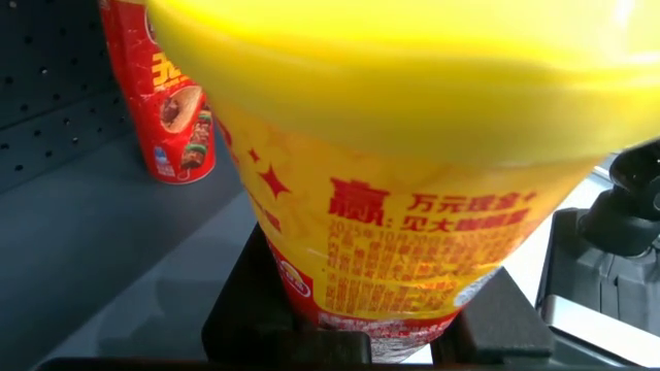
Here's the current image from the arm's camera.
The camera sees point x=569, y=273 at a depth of 435 mm.
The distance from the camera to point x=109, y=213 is 292 mm.
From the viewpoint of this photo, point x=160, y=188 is 323 mm away.
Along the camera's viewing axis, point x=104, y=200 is 299 mm out.
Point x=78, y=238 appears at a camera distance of 270 mm.
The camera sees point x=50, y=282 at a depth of 243 mm.
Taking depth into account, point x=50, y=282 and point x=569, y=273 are 548 mm apart.
